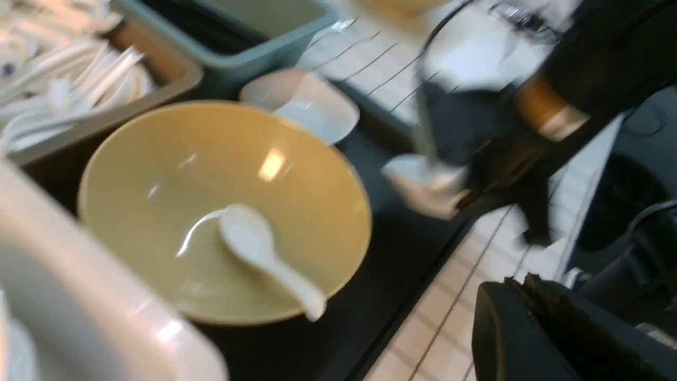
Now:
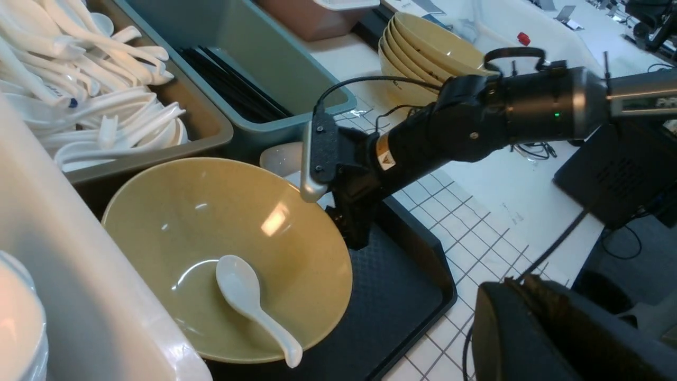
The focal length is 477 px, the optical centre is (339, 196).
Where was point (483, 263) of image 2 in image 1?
hidden
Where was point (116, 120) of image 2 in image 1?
[68, 80]
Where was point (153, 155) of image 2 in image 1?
[118, 113]
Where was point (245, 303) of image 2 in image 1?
[256, 255]
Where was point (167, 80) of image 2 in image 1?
[115, 24]
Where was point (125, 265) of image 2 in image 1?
[99, 249]
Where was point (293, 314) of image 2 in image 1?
[310, 259]
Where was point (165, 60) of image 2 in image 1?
[108, 1]
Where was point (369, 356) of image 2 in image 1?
[400, 286]
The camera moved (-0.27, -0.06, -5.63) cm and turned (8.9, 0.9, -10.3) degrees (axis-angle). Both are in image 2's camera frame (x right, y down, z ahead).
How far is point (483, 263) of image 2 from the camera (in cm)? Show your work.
Match in image 1: hidden, so can't triangulate
Depth by eye ≈ 71.9 cm
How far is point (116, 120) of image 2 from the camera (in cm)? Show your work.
Match in image 1: (68, 80)
Lens distortion: small
Without the rotation = (68, 80) rotated by (-8.9, -0.9, 10.3) degrees = (85, 110)
Shift in x = 85 - 116 = -31 px
Pixels from centre = 85 - 339 = -254 px
Depth = (focal length · move right - pixels from centre · move ahead) / shift = (477 · (-0.27) - (-254) · (-5.63)) / (-31) = (-128.79 - 1430.02) / (-31) = -1558.81 / (-31) = 50.3 cm
